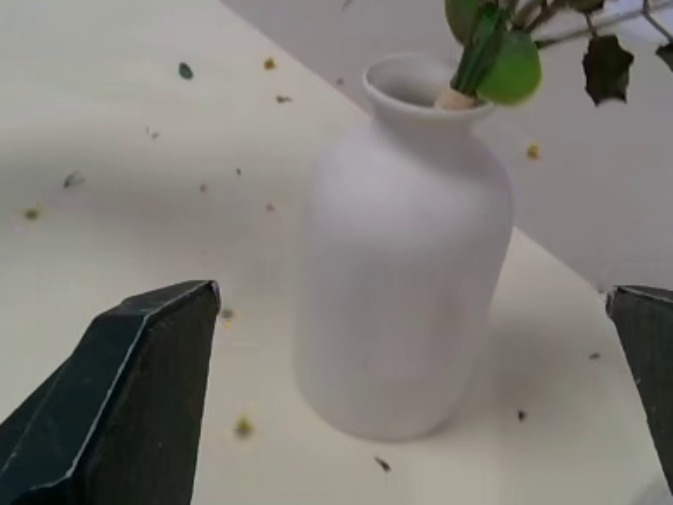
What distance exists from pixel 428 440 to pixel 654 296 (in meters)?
0.207

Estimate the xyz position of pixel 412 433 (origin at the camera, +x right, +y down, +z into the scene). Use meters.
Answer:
(0.031, 0.073, 0.276)

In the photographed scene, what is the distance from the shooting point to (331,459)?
0.274 meters

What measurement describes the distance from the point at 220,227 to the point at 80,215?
0.252 feet

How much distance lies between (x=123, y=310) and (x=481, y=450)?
233mm

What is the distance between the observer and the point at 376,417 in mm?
264

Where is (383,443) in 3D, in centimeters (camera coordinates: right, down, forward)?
(1.9, 7.8, 28.1)

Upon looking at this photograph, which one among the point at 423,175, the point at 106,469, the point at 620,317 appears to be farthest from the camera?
the point at 423,175

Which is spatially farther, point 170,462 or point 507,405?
point 507,405

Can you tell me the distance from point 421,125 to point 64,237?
0.225m

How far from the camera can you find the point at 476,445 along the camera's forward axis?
286 millimetres

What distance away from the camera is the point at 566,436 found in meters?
0.294

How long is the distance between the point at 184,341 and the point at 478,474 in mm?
218

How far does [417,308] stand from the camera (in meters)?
0.235

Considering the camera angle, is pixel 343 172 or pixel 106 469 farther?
pixel 343 172

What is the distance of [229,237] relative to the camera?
379 millimetres

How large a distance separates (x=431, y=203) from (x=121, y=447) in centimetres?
16.7

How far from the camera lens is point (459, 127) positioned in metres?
0.222

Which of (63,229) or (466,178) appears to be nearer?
(466,178)

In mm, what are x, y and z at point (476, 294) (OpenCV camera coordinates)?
(51, 15, 247)

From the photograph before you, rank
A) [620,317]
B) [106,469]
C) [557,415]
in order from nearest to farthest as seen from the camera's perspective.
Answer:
[106,469], [620,317], [557,415]

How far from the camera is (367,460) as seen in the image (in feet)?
0.901

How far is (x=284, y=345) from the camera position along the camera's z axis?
1.042 ft
